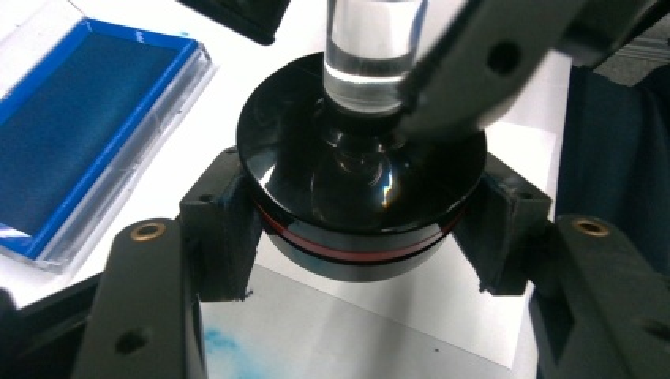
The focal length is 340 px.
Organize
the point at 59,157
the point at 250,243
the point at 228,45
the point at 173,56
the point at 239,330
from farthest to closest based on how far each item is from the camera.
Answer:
the point at 228,45 > the point at 173,56 > the point at 59,157 > the point at 239,330 > the point at 250,243

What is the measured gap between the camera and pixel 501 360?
0.121 m

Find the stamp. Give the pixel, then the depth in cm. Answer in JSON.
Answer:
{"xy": [364, 196], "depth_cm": 6.7}

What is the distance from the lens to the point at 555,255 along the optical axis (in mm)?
66

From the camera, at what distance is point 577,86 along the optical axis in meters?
0.258

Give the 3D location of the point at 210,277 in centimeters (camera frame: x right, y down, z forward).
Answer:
(-2.7, 1.9, 7.3)

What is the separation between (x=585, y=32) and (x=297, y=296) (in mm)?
124

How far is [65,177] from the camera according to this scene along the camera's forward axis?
0.160 m

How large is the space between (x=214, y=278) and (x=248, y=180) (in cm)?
2.2

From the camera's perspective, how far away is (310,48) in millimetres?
203

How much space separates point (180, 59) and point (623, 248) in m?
0.203

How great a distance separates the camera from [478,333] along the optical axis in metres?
0.125

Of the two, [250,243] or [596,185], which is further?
[596,185]

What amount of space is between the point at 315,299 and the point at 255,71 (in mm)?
134

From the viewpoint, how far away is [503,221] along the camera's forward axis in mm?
72

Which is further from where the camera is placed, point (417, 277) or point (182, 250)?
point (417, 277)

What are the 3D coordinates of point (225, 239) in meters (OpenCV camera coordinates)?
(-0.022, 0.010, 0.070)

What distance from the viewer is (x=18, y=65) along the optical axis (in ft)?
0.731
